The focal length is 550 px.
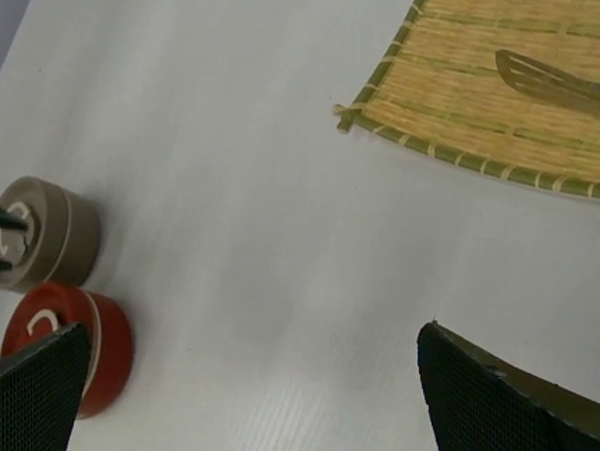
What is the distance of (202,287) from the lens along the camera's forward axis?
0.442 meters

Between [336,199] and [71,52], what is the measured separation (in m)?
0.485

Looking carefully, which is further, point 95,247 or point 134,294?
point 95,247

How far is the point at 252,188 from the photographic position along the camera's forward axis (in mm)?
445

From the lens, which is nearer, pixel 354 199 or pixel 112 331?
pixel 354 199

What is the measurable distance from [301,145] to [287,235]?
7.4 centimetres

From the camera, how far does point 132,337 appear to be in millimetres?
470

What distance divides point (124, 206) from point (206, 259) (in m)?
0.137

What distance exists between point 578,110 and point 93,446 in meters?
0.445

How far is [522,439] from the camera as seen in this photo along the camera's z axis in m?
0.093

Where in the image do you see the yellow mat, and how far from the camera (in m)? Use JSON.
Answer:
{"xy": [514, 18], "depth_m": 0.360}

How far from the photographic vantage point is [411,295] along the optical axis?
34.2cm

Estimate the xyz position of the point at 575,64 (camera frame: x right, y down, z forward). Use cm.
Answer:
(15.8, -9.2, 32.9)

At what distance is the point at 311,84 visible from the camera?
0.446m

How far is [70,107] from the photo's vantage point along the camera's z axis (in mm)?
657

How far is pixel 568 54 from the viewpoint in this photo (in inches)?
13.12

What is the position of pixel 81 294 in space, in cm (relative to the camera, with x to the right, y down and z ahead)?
(-18.8, 5.9, 45.4)

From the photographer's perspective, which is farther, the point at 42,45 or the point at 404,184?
the point at 42,45
